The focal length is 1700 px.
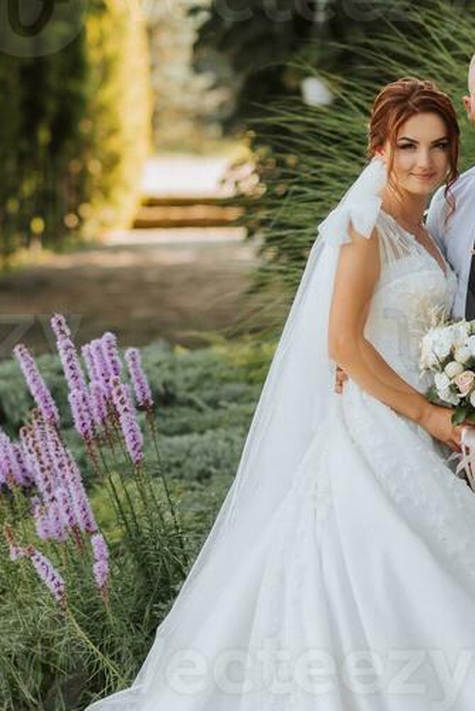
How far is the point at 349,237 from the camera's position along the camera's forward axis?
340 cm

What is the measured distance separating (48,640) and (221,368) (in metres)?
3.15

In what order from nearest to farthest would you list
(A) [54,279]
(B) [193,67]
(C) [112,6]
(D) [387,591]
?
(D) [387,591] → (B) [193,67] → (A) [54,279] → (C) [112,6]

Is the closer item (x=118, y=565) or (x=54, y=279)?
(x=118, y=565)

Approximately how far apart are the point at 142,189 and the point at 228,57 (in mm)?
13665

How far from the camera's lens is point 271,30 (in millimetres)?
9433

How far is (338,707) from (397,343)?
2.48 feet

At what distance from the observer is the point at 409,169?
3.44 metres

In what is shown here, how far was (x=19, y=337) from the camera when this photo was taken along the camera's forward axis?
10.4 meters

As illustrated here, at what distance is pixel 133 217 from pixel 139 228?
0.69 ft

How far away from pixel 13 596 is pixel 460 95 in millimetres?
2320

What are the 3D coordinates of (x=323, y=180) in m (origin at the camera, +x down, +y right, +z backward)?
(-0.60, 0.29, -5.77)

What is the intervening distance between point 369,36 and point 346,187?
11.7 ft

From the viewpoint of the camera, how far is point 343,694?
326 cm

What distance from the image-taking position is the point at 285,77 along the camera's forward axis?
9.56 meters

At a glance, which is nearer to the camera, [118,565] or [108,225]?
[118,565]

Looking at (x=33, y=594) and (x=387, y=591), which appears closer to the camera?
(x=387, y=591)

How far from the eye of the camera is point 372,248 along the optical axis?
3383 millimetres

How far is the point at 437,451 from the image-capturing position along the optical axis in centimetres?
349

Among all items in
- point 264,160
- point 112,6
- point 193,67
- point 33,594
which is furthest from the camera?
point 112,6

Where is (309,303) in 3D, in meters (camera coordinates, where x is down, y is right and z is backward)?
(-0.11, 0.15, -3.50)

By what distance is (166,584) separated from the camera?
4.44m

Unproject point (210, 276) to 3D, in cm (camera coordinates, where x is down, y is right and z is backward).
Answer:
(-63, -22, -1365)
